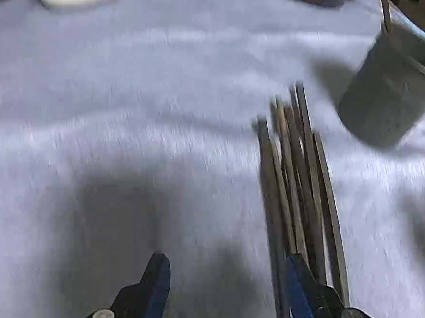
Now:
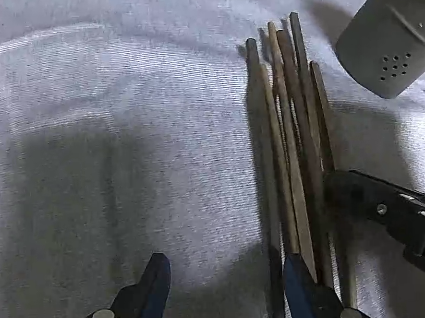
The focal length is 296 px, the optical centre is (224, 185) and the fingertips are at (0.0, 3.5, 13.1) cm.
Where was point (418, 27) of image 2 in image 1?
[405, 89]
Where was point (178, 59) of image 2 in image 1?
[203, 138]
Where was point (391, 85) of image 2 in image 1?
[387, 138]
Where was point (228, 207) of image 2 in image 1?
[247, 264]
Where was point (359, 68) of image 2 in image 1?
[359, 126]
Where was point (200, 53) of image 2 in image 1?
[221, 131]
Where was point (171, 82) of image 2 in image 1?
[198, 160]
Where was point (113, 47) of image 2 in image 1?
[149, 130]
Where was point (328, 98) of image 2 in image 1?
[328, 166]
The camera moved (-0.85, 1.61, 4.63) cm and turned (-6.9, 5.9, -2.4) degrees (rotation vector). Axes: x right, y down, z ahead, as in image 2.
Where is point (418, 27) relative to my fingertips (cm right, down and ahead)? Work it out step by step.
Match in image 1: (405, 89)
Lens distortion: too large to triangulate
Depth by eye ≈ 15.0 cm
Right of the camera ≈ 13.5 cm
Down from the camera ≈ -11.0 cm
Offset = (right, down, depth) − fingertips = (13.5, -11.0, 15.0) − (0.0, 3.5, 13.1) = (13.5, -14.5, 1.9) cm
Between the fingers? no
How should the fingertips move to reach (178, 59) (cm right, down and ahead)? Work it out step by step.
Match in image 1: (203, 138)
Lens distortion: too large to triangulate
Depth by eye ≈ 17.2 cm
Right of the camera ≈ -2.9 cm
Down from the camera ≈ -8.0 cm
Offset = (right, down, depth) − fingertips = (-2.9, -8.0, 17.2) − (0.0, 3.5, 13.1) = (-2.9, -11.5, 4.1) cm
Between the fingers? no
